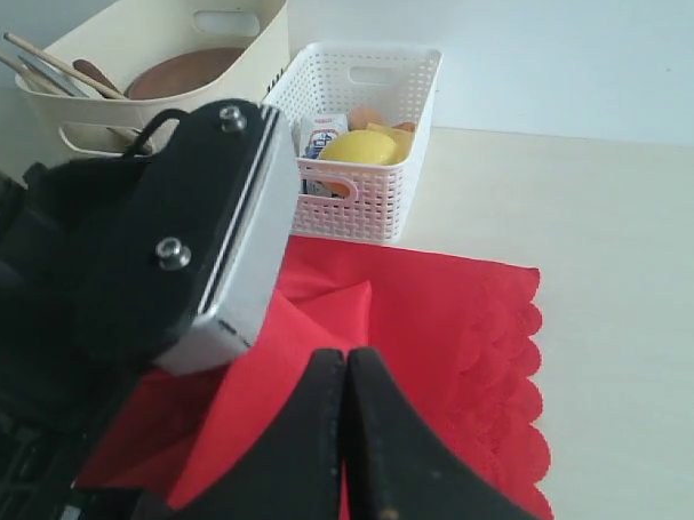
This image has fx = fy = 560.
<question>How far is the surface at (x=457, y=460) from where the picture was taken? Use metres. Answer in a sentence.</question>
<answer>The distance between the lens and the surface at (x=457, y=460) is 0.079 m.</answer>
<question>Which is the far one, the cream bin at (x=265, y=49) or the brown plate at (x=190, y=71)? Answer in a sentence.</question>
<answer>Between the cream bin at (x=265, y=49) and the brown plate at (x=190, y=71), the more distant from the lens is the brown plate.</answer>
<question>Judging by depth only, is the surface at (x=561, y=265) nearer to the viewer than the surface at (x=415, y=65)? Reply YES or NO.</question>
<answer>YES</answer>
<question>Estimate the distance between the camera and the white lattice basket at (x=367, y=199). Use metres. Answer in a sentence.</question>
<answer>The camera is separated from the white lattice basket at (x=367, y=199) by 0.442 m.</answer>
